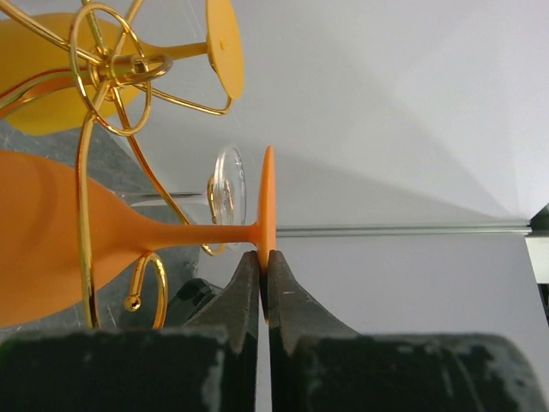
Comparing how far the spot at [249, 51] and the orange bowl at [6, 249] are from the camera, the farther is the spot at [249, 51].
